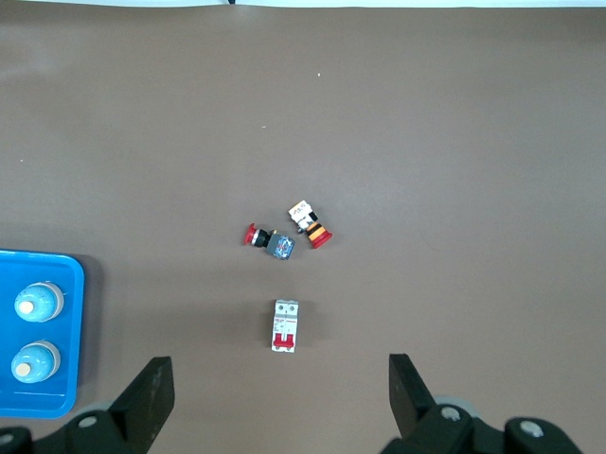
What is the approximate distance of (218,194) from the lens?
2.013 ft

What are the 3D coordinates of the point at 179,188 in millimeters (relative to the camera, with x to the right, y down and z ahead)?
(-210, -67, 612)

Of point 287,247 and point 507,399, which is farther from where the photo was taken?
point 507,399

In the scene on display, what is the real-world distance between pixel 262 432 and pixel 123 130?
0.56 metres

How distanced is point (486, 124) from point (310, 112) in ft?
0.99

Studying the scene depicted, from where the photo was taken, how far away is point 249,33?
0.61 m

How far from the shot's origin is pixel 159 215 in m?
0.61

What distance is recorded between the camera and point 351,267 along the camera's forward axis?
2.039 feet

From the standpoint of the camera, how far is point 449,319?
62.7 centimetres

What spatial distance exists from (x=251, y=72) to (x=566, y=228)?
605 millimetres

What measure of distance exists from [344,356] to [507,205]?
1.254 ft

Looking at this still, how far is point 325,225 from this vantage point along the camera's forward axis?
2.033ft

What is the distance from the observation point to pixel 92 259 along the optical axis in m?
0.61

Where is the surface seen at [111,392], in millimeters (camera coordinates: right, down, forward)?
(-328, 279, 614)

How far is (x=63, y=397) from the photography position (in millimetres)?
600

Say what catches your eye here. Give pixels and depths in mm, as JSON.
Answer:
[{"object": "bells", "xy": [38, 303], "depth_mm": 570}]
